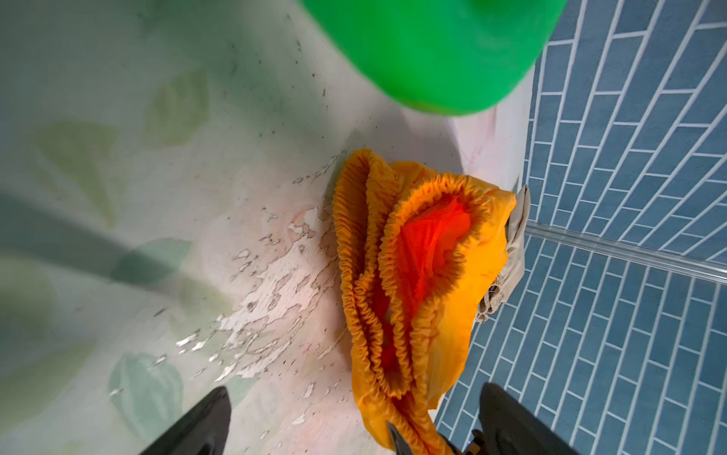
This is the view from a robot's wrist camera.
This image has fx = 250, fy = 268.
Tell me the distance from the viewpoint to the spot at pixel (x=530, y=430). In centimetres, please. 6.9
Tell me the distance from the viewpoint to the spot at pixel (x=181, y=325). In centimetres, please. 11.7
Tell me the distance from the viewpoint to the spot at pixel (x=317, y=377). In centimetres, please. 21.6
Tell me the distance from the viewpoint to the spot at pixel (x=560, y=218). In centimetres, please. 82.1
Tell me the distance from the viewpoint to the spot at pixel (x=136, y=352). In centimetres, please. 10.6
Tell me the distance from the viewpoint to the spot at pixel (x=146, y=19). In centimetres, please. 8.0
